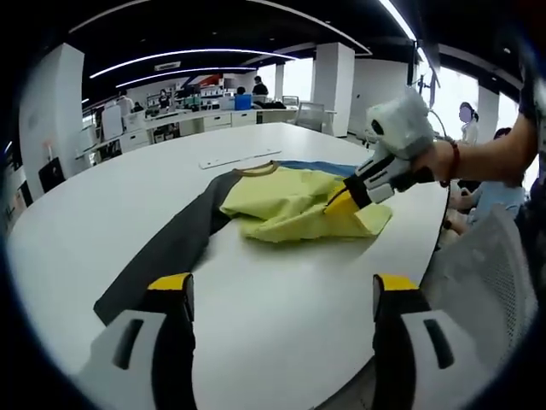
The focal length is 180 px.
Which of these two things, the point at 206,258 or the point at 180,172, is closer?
the point at 206,258

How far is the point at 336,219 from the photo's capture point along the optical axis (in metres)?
0.267

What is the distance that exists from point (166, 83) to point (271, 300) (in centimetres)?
736.6

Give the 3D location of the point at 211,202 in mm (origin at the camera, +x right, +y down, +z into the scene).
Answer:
(-133, 0, 326)

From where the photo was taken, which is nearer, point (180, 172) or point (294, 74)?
point (180, 172)

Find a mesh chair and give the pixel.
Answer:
(478, 256)

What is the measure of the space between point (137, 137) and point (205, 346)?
229.3cm

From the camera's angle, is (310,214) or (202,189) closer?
(310,214)

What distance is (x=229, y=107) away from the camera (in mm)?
2530

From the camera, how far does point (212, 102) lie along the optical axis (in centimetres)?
450.5

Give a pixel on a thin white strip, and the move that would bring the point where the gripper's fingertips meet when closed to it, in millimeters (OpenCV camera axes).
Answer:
[239,159], offset (-133, -189, 442)

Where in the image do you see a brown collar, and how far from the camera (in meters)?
(256, 171), 0.480 meters

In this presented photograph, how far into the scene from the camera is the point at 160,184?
414 millimetres

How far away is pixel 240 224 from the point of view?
1.005 ft

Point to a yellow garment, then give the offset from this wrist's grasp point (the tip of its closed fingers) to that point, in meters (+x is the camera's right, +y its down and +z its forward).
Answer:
(281, 205), offset (0.004, -0.045, 0.188)

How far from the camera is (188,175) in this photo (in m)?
0.464

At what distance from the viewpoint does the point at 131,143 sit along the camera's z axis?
147.6 cm

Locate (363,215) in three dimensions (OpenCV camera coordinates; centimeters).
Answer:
(16.5, 2.7, 33.2)

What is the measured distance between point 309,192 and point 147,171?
1.768 feet

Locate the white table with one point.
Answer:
(102, 196)

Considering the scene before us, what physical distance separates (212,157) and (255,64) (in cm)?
755.1

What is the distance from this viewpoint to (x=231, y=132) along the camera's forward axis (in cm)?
91.6
